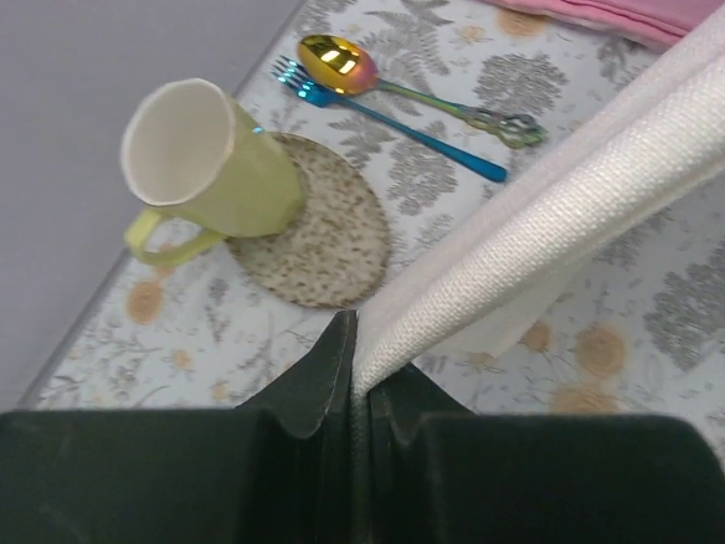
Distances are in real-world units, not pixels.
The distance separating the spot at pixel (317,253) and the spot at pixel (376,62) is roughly 16.5 cm.
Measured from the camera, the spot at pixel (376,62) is 39.3 cm away.
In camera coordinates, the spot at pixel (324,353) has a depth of 10.9 cm.
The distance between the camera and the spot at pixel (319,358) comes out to 10.5 cm.
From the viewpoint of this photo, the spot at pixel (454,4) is 37.9 cm away.
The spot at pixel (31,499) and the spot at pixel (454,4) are 42.6 cm apart.
